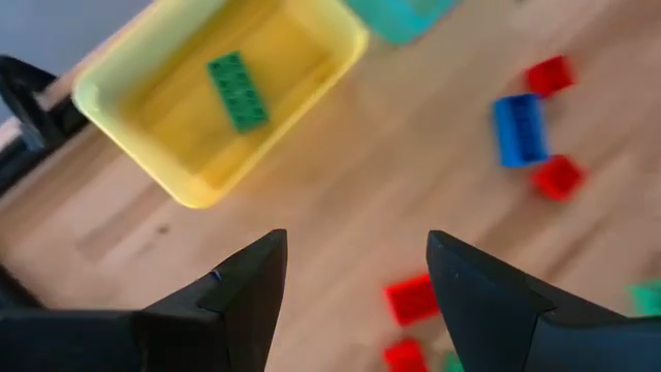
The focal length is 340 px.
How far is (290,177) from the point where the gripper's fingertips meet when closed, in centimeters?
20.4

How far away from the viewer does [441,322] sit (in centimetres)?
31.8

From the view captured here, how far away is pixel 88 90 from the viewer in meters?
0.231

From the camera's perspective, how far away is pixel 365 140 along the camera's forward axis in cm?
31.3

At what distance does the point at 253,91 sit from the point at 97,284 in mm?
214

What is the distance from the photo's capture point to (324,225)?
1.011ft

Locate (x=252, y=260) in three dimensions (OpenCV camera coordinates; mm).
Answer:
(-19, 17, 80)

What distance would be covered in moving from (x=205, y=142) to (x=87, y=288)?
0.162 meters

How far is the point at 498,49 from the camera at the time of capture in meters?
0.329

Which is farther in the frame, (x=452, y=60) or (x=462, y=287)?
(x=452, y=60)

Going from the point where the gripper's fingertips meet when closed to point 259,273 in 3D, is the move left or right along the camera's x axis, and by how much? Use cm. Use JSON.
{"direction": "left", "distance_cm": 2.7}

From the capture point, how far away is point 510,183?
32.7 cm

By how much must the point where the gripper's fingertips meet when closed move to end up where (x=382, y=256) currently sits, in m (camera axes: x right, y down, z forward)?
(0.036, 0.044, 0.204)

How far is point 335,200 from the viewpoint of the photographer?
31.0cm

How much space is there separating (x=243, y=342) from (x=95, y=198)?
291 mm

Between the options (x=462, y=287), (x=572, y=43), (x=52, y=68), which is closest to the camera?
(x=462, y=287)

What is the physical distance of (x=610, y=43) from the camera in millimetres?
342

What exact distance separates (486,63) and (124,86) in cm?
32.8

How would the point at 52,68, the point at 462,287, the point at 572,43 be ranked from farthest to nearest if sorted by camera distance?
the point at 572,43
the point at 52,68
the point at 462,287

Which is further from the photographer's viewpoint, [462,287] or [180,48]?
[180,48]

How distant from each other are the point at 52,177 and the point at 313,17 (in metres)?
0.263

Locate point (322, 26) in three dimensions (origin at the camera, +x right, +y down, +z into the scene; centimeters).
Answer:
(-0.9, -14.0, 28.6)

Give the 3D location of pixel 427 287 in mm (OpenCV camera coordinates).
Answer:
(86, 90, 305)

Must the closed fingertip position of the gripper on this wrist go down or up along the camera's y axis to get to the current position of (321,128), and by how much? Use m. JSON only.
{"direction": "up", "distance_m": 0.075}

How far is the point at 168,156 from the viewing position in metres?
0.291

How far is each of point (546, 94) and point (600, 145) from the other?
8.5 cm
